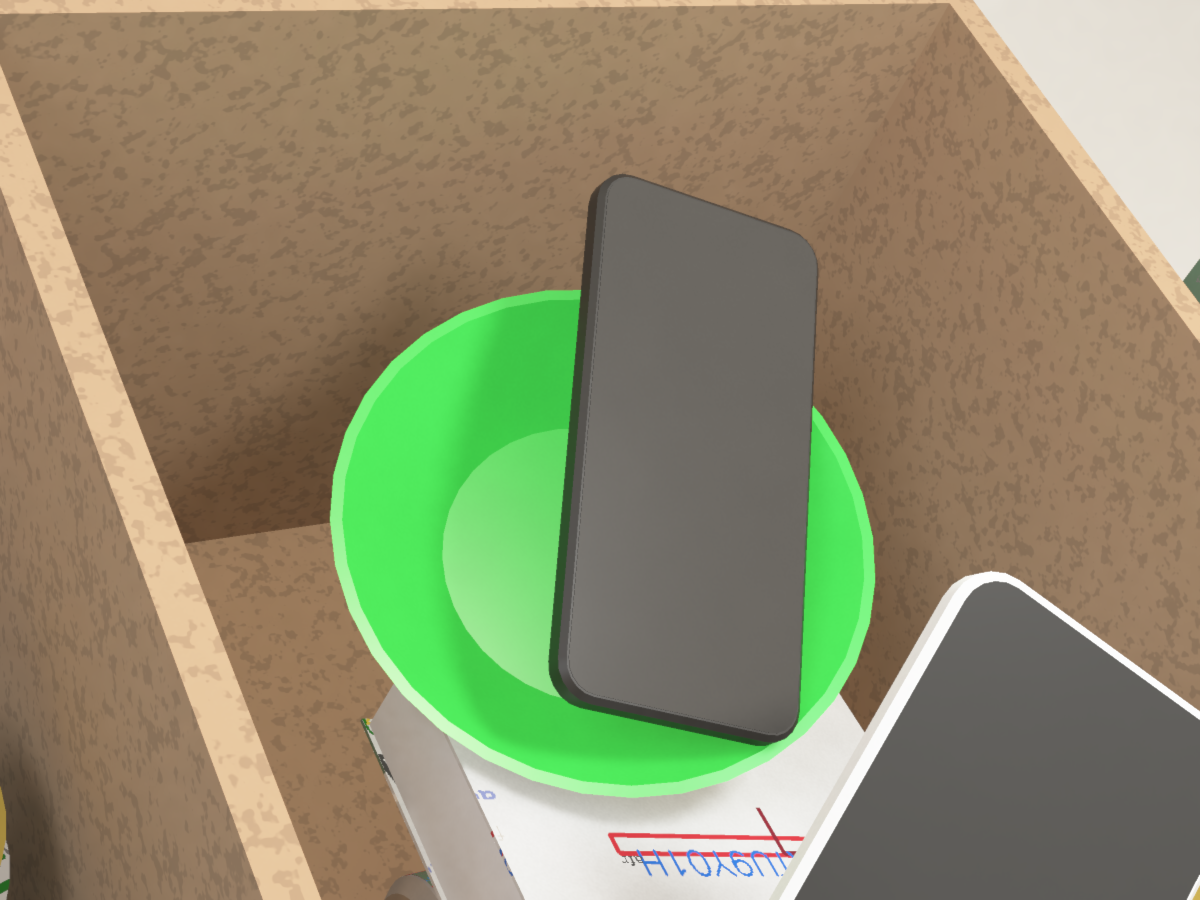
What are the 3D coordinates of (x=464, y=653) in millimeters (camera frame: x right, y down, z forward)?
(-34, 51, 537)

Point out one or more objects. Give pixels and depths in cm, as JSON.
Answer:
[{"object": "phone", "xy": [687, 468], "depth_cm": 52.9}]

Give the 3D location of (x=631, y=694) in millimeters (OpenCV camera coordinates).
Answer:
(7, 58, 502)

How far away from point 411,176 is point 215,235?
0.182ft

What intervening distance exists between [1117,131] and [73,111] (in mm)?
639

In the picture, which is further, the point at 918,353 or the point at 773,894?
the point at 918,353

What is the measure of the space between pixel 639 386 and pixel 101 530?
16.3 cm

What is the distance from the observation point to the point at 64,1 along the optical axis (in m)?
0.487

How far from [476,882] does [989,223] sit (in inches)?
9.67

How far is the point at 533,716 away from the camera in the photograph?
1.743 ft

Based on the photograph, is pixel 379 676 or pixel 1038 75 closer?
pixel 379 676

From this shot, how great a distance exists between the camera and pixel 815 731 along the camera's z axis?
1.969 ft

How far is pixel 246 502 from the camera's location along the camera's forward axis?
669 mm

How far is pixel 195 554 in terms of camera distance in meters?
0.672

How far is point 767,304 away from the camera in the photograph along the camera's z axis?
55.7 centimetres

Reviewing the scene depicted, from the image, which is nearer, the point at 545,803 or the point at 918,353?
the point at 545,803

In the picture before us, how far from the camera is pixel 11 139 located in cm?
45.3

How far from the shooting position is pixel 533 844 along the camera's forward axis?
1.642ft
